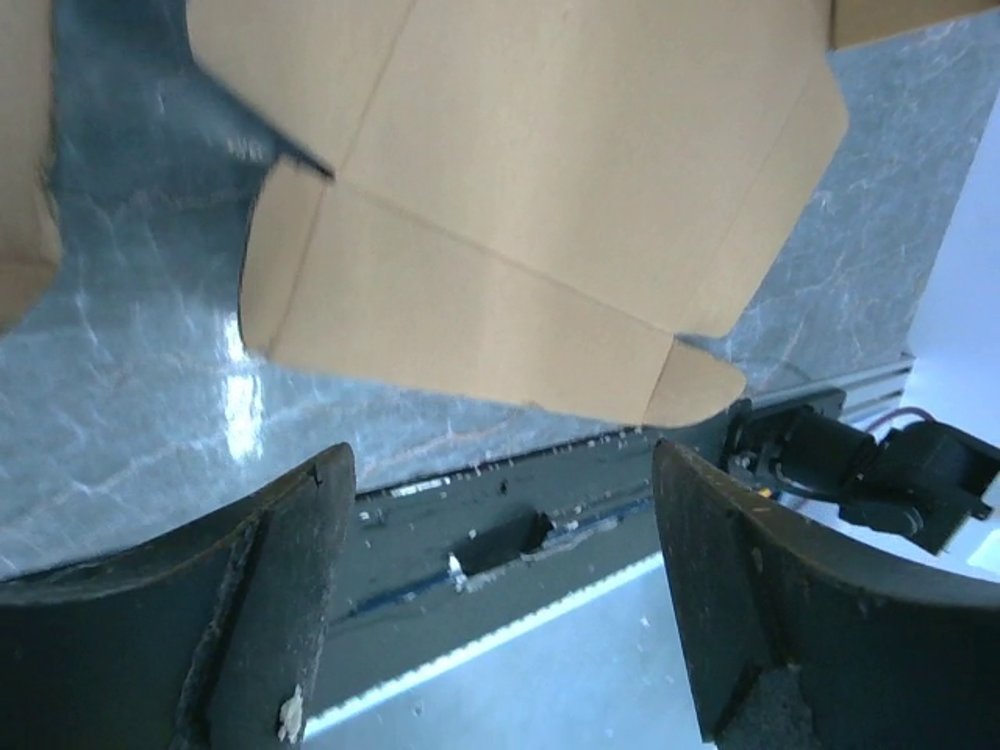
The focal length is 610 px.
(1) How far does the arm still need to advance before the fingertips are even with the box at 28,235? A rough figure will do. Write numbers in words.
Solution: five centimetres
(2) For the box at 28,235, what's the left/right correction for the gripper? A rough figure will do. Write numbers in words.
Solution: twelve centimetres left
